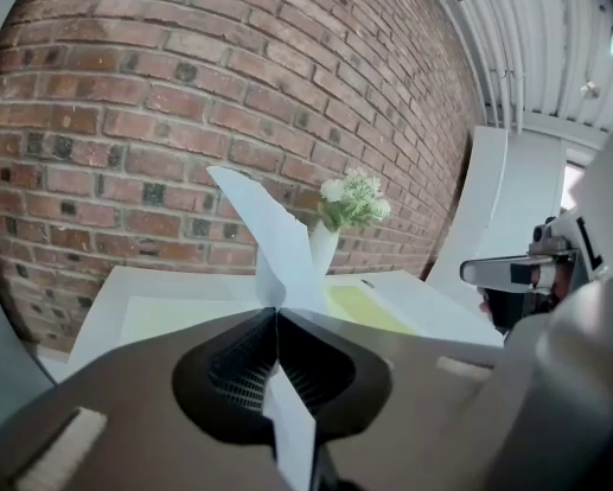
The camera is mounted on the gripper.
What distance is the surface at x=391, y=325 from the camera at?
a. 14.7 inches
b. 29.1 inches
a
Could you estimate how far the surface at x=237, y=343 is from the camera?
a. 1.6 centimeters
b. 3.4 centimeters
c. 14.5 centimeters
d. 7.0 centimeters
d
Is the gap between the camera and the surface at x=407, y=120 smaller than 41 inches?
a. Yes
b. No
a
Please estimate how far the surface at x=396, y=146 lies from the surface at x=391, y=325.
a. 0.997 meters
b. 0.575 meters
b
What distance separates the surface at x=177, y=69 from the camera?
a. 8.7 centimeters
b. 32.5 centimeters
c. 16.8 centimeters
c
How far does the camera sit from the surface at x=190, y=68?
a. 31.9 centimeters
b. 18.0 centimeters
b
